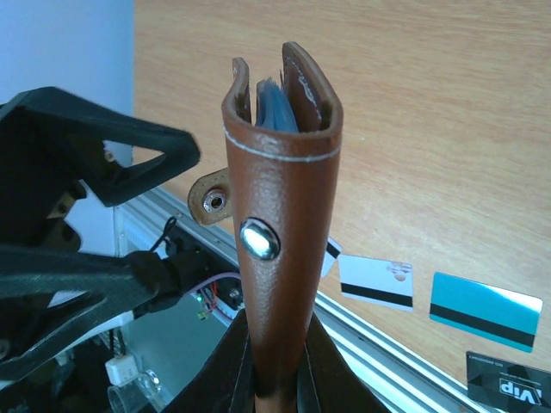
the surface at (445, 370) camera depth: 347 mm.
sensor-to-surface at (445, 157) distance: 301 mm.
nearer of the surface at (168, 20) and the surface at (173, 149): The surface at (173, 149).
the surface at (140, 104) z distance from camera: 605 mm.
dist the surface at (140, 104) to the surface at (173, 149): 515 mm.
depth to the surface at (351, 15): 326 mm.
